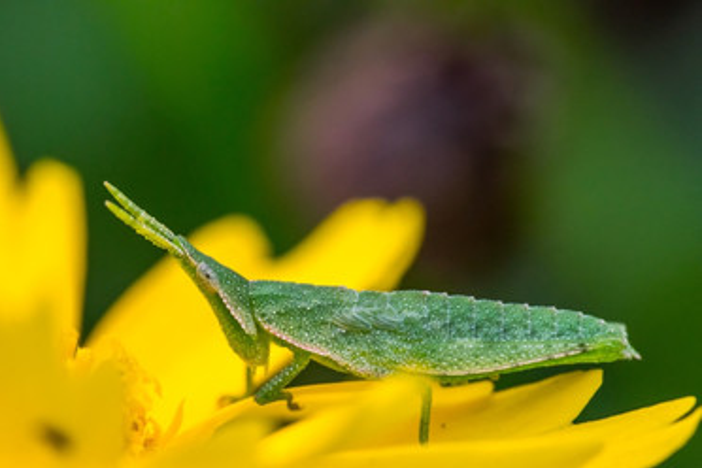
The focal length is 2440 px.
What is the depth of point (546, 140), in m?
0.165
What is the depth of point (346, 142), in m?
0.168
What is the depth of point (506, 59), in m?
0.172
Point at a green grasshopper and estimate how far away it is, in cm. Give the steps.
Position in the image: (382, 327)
Edges: (106, 202), (638, 357)
Span in pixels = √((638 - 106)² + (357 - 202)²) = 554 px
Physical span ≈ 2.9 cm
Distance from the camera = focal length × physical span / span in pixels = 2440 × 2.9 / 554 = 12.8 cm
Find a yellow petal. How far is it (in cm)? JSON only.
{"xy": [476, 465], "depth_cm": 10.4}
